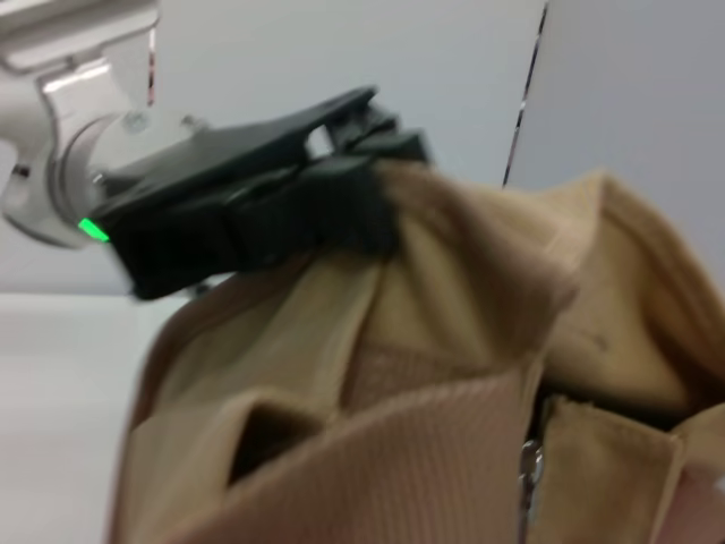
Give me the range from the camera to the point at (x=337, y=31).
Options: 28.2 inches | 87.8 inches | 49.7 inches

28.2 inches

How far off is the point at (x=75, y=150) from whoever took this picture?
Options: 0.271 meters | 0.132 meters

0.271 meters

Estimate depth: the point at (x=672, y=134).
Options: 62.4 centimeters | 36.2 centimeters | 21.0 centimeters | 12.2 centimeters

62.4 centimeters

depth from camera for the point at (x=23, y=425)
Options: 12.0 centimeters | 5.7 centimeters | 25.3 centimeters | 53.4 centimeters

53.4 centimeters

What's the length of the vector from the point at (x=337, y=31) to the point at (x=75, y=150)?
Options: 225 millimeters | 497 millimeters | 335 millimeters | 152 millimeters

497 millimeters

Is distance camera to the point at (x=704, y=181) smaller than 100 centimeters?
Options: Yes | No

Yes

